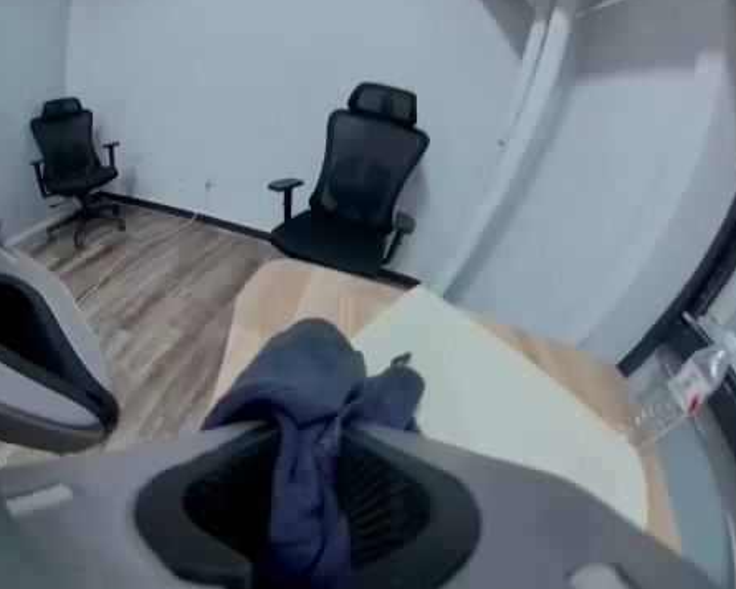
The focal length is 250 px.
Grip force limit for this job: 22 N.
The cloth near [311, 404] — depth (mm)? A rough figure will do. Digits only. 94
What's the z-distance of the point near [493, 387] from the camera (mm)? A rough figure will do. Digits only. 198
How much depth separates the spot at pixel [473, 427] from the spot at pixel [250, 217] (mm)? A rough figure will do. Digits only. 1496
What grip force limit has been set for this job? The grip force limit is 22 N.
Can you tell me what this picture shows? A gripper holds a dark blue cloth over a wooden table with a pale sheet on it, in a room with black office chairs, white walls and a wood-look floor.
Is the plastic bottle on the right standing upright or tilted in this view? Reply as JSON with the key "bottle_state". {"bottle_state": "tilted"}
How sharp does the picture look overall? Somewhat soft and slightly blurry
